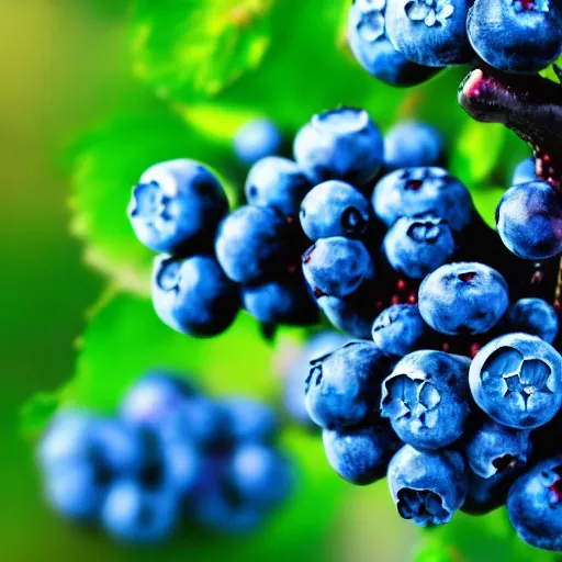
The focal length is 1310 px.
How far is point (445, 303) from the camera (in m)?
0.170
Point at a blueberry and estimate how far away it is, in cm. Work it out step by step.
Location: (423, 197)
Edge pixels: (374, 191), (471, 202)
Apparent span = sqrt((471 - 374)^2 + (202 - 191)^2) = 98 px
True span: about 1.4 cm
Distance from the camera = focal length * true span / apparent span = 1310 * 1.4 / 98 = 18.7 cm
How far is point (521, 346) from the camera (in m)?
0.166
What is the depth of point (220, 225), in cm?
19.2
